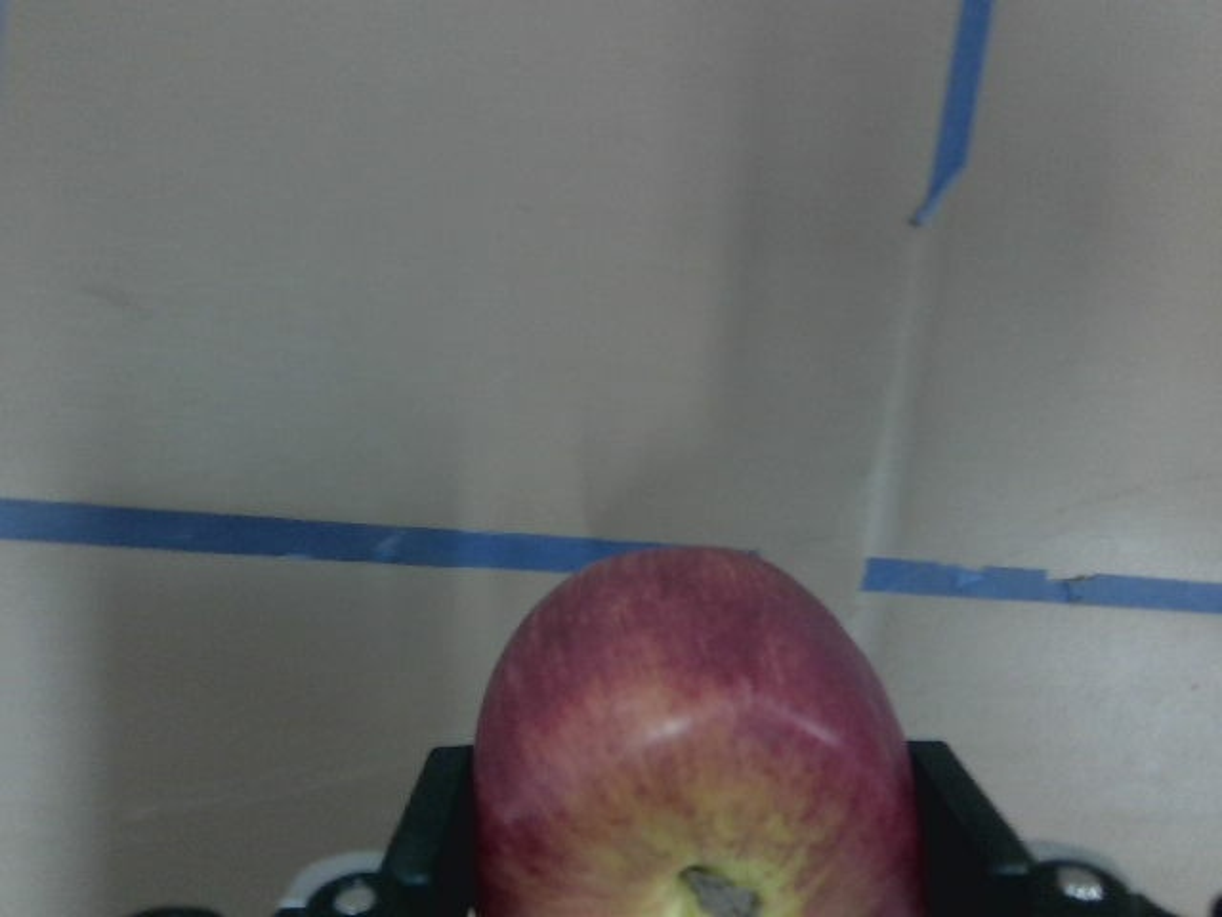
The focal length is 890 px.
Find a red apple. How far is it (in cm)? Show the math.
Location: (694, 753)
Edges: (478, 732), (900, 732)
Size in pixels = 900 − 478 = 422 px
Physical size ≈ 7.1 cm
Distance from the camera = focal length × physical size ÷ size in pixels = 890 × 7.1 ÷ 422 = 15.0 cm
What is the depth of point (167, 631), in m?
0.224
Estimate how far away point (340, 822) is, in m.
0.238
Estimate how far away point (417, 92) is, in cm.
21.8
